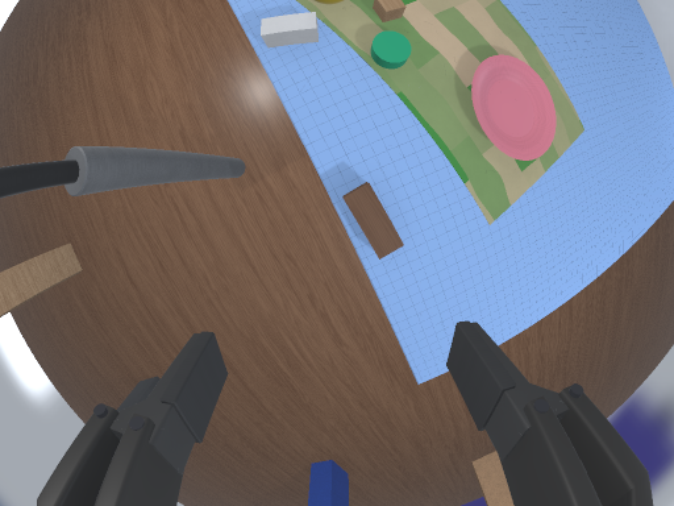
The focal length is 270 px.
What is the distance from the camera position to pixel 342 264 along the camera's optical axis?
122.3 cm

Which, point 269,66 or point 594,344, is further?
point 594,344

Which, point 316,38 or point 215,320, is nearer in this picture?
point 316,38

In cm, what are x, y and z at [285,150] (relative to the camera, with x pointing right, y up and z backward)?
(-22.5, 44.1, -108.0)

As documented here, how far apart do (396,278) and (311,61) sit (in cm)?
30.9

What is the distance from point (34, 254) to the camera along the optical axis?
1.231m

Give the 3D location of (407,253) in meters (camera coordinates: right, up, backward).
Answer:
(0.093, -0.001, -0.345)

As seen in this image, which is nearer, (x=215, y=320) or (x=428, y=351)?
(x=428, y=351)

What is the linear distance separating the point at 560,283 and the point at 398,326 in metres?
0.315

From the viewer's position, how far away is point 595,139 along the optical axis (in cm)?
28.2

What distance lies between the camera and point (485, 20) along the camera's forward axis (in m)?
0.242

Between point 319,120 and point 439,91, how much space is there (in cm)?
16.0

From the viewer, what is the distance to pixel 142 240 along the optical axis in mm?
1195

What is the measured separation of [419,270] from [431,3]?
0.391m

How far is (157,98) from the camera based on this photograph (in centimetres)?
98.2

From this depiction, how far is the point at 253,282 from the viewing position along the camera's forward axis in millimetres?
1254

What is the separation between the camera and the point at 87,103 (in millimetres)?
944

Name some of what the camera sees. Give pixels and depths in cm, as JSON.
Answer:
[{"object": "cap", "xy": [390, 49], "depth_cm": 25.0}, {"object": "plate", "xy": [514, 107], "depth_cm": 27.8}, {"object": "block", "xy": [373, 220], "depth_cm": 30.2}, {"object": "cube", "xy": [388, 9], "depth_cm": 22.6}]
